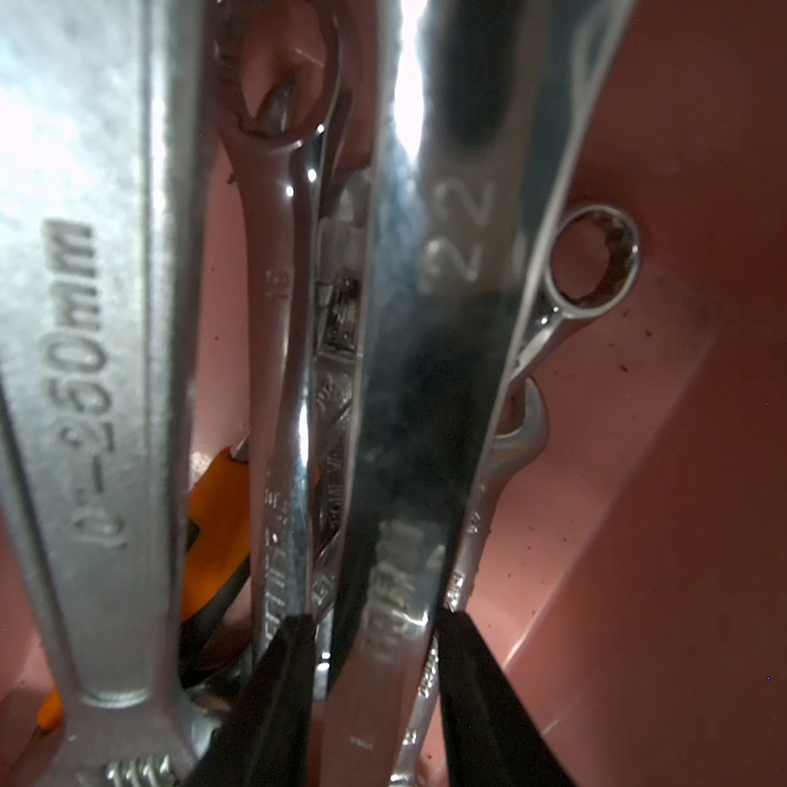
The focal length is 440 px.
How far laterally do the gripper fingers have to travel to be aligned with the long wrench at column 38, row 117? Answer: left 33 millimeters
